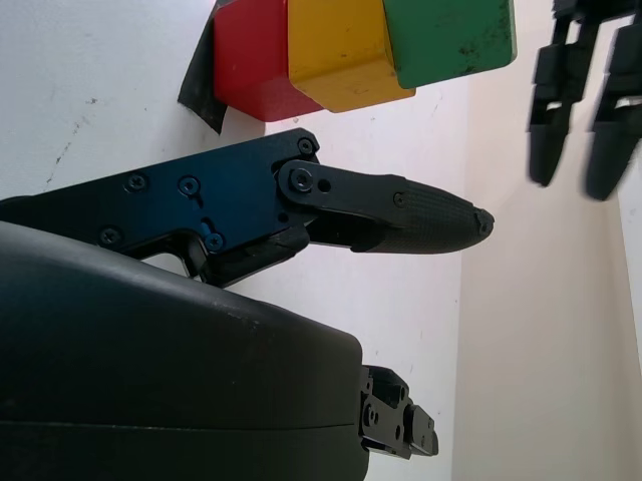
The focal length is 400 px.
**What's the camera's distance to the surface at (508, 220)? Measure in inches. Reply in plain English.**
Maybe 22.6in.

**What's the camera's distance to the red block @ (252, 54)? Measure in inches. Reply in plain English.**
Maybe 7.5in.

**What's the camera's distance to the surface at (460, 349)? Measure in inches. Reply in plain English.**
Maybe 21.2in.

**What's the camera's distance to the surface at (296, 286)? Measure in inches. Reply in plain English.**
Maybe 10.7in.

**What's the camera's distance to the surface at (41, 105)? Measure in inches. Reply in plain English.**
Maybe 5.4in.

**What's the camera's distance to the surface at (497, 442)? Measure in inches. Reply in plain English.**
Maybe 19.0in.

